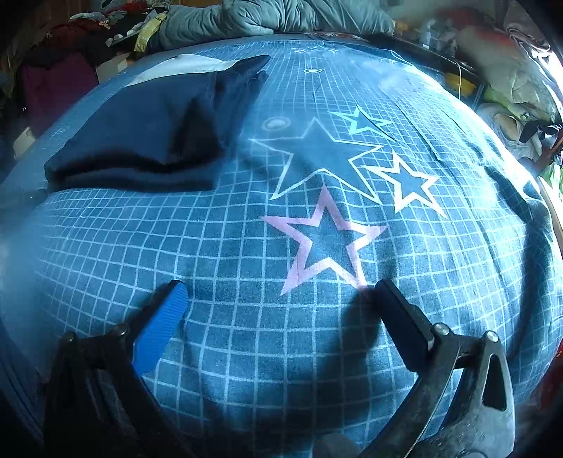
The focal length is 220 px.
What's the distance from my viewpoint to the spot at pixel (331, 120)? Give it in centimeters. 21.0
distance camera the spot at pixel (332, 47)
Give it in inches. 21.2
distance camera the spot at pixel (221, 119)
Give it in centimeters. 17.6
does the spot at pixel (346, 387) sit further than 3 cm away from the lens yep
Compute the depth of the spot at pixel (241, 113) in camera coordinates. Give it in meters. 0.208
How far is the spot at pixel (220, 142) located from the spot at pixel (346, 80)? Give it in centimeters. 28.5
